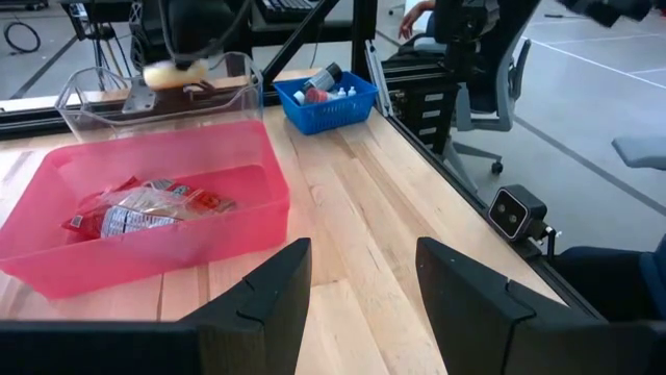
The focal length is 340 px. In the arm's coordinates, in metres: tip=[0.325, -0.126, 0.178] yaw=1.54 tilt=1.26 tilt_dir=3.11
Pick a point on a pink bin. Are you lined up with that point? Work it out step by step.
Pink bin: pixel (219, 157)
Where the gripper would land if lowered straight down: below the picture
Gap right in the picture ≈ -0.172 m
Gap up in the picture ≈ 0.322 m
Picture right, in the arm's axes = (cos(yaw), sin(yaw)) = (cos(1.54), sin(1.54)) = (0.031, 1.000)
Picture up, in the arm's axes = (-sin(yaw), cos(yaw)) = (-1.000, 0.031)
Move = gap right × picture right + gap up × picture up = -0.172 × (0.031, 1.000) + 0.322 × (-1.000, 0.031) = (-0.327, -0.162) m
Target = tip + move = (0.325, -0.126) + (-0.327, -0.162) = (-0.002, -0.288) m
Distance to move = √((-0.327)² + (-0.162)²) = 0.365 m
Lined up (within 0.02 m)? 0.365 ≥ 0.02, so no
